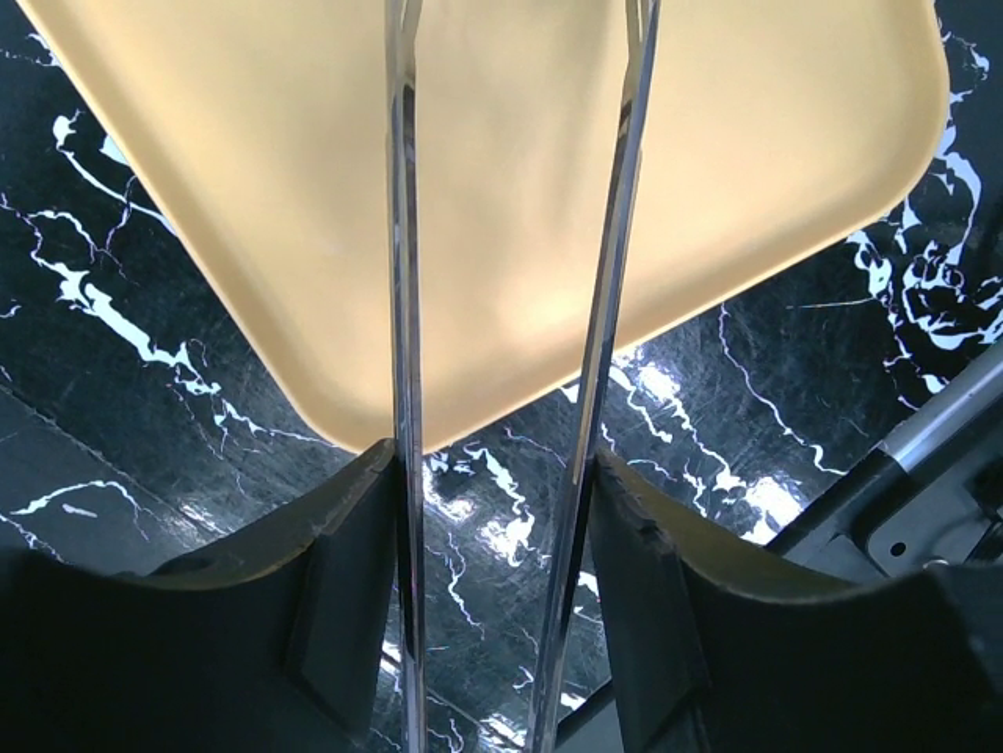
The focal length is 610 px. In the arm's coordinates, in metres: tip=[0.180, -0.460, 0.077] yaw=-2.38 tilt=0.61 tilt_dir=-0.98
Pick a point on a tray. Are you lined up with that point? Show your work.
Tray: pixel (502, 157)
Spot straight below the gripper: (478, 394)
Offset right in the image ≈ 0.007 m
Offset up in the image ≈ 0.075 m
Image right, in the arm's axes = (cos(yaw), sin(yaw)) = (cos(-2.38), sin(-2.38)) = (-0.724, -0.690)
Image up, in the arm's axes = (-sin(yaw), cos(yaw)) = (0.690, -0.724)
Move = offset right × image right + offset up × image up = 0.007 × (-0.724, -0.690) + 0.075 × (0.690, -0.724) = (0.047, -0.059) m
New position = tip + move = (0.180, -0.460) + (0.047, -0.059) = (0.227, -0.519) m
Length of the move = √(0.047² + (-0.059)²) = 0.075 m
Lined up (within 0.02 m)? 0.075 ≥ 0.02, so no
